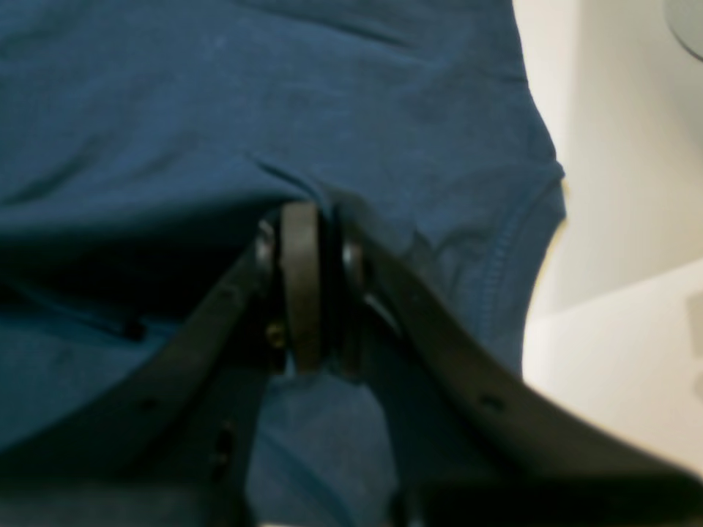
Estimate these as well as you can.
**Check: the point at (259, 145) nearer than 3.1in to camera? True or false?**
false

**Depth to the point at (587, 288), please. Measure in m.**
approximately 0.226m

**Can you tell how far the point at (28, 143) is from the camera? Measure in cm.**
approximately 16.3cm

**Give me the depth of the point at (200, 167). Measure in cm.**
approximately 17.5cm

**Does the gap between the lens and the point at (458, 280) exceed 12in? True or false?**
false

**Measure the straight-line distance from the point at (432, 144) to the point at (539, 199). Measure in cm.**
approximately 6.2cm

